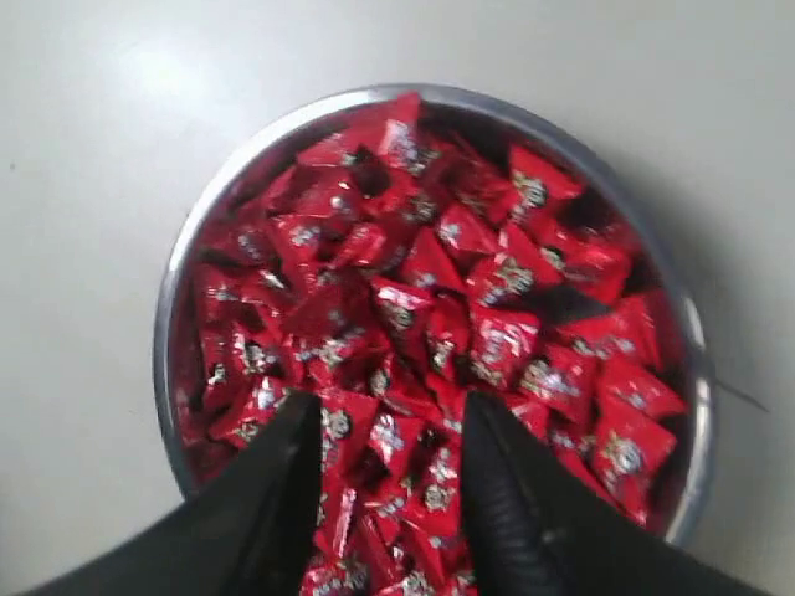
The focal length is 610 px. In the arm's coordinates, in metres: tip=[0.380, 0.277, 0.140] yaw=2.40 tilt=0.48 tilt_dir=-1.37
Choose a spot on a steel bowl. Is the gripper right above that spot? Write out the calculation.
Steel bowl: pixel (490, 121)
Where the gripper would land: (519, 329)
Error right in the picture: about -0.012 m
Error up in the picture: about 0.081 m
Picture right, in the arm's axes = (cos(yaw), sin(yaw)) = (cos(2.40), sin(2.40)) = (-0.737, 0.675)
Picture up, in the arm's axes = (-sin(yaw), cos(yaw)) = (-0.675, -0.737)
Move = error right * picture right + error up * picture up = -0.012 * (-0.737, 0.675) + 0.081 * (-0.675, -0.737) = (-0.046, -0.068) m
Goal = tip + move = (0.380, 0.277) + (-0.046, -0.068) = (0.334, 0.209) m
Distance to move = sqrt((-0.046)^2 + (-0.068)^2) = 0.082 m
Lined up (within 0.02 m)? 0.082 >= 0.02, so no
